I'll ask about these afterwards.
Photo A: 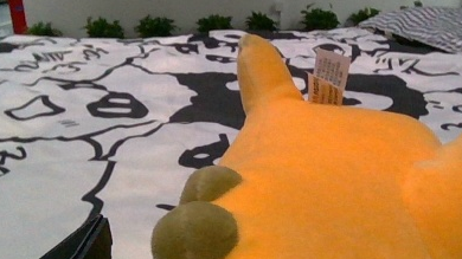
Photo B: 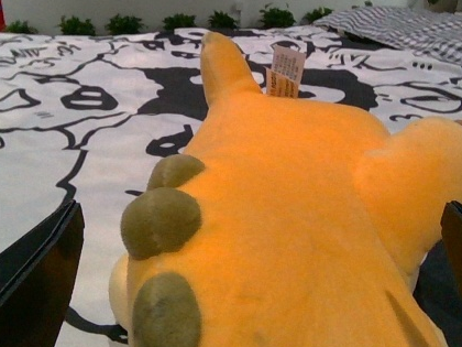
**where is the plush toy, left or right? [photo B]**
right

